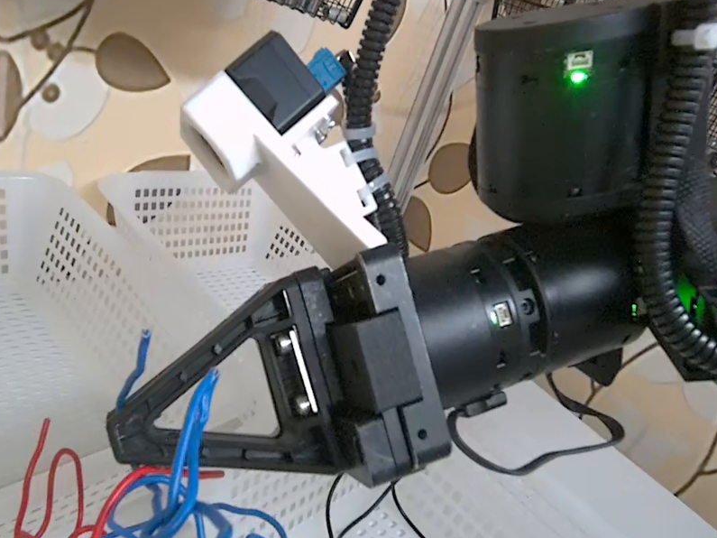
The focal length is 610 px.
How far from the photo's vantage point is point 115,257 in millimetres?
507

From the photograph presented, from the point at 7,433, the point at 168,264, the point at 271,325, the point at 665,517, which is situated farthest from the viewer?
the point at 665,517

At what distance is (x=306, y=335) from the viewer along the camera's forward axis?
202 millimetres

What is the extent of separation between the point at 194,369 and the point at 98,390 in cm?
34.3

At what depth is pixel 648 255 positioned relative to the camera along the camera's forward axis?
213 mm

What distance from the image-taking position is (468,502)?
486mm

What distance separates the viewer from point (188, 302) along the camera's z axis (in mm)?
471

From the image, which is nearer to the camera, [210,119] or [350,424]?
[350,424]

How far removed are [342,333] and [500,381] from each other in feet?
0.223

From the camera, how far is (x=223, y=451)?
20.1 cm

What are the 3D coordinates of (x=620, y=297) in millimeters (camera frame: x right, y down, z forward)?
(93, 11, 229)

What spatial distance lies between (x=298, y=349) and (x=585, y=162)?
0.111 metres

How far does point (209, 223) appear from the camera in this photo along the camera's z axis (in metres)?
0.730

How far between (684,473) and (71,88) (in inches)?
31.55

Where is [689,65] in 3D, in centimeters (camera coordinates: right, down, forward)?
(9.7, -5.6, 19.8)

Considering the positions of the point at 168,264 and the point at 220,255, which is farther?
the point at 220,255

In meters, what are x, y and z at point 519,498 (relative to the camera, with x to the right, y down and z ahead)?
(0.120, 0.165, 0.466)

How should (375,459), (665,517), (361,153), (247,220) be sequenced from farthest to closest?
(247,220)
(665,517)
(361,153)
(375,459)

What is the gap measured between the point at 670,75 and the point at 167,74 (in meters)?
0.537

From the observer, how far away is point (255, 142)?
8.39 inches

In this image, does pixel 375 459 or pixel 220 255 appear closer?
pixel 375 459

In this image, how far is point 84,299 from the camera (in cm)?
53.0

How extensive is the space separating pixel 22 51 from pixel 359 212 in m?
0.452
